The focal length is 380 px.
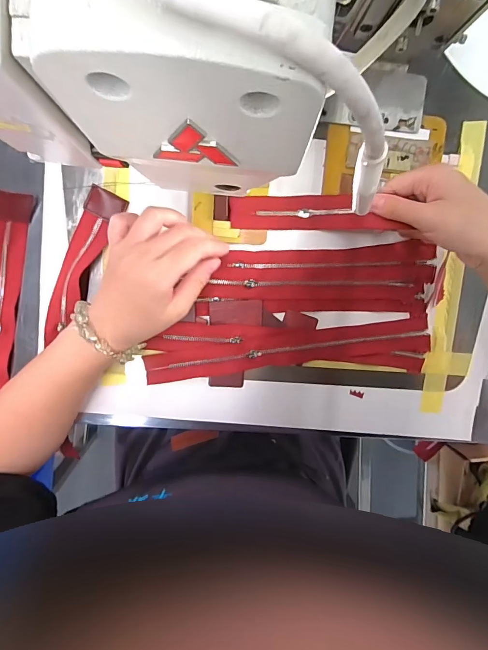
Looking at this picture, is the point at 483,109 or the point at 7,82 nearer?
the point at 7,82

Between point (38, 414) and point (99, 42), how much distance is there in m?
0.303

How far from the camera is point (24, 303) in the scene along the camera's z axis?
366mm

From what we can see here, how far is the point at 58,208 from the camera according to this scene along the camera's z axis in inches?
13.90

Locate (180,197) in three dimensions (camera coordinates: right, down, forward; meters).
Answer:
(-0.060, -0.122, 0.364)

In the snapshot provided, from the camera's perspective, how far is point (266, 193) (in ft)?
1.204

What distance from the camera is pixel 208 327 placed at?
37.5 cm

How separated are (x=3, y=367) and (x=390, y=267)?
1.299 feet

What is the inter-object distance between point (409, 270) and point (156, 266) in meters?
0.253

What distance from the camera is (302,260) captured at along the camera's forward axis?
0.374 m

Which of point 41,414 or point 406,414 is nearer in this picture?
point 41,414

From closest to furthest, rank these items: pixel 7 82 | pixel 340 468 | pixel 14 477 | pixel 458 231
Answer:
1. pixel 7 82
2. pixel 458 231
3. pixel 14 477
4. pixel 340 468

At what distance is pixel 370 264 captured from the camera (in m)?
0.384

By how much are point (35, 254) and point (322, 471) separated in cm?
43.8

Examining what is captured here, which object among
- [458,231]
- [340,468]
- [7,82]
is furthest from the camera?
[340,468]

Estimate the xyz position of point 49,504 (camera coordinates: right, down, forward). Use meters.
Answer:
(-0.182, 0.168, 0.356)

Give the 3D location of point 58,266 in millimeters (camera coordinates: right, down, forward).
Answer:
(-175, -55, 361)

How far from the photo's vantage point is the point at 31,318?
1.205ft

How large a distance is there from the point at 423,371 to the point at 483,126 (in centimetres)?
25.2

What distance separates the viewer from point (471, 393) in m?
0.415

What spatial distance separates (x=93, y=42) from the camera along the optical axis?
0.109 meters

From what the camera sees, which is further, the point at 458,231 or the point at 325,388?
the point at 325,388

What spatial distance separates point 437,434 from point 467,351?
0.314ft
